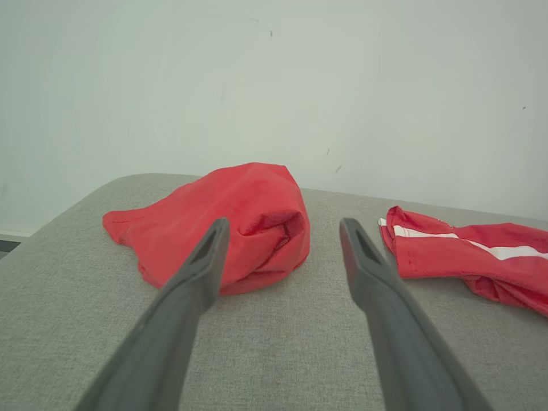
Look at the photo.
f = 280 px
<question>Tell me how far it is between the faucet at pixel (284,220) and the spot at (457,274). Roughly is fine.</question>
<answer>This photo doesn't show any faucet.</answer>
<question>Can you see the garment? (Y/N)</question>
<answer>Y</answer>
<question>ok so the spot at (119,279) and the spot at (394,380), which one is further away from the camera in this shot</question>
<answer>The spot at (119,279) is the farther one.</answer>
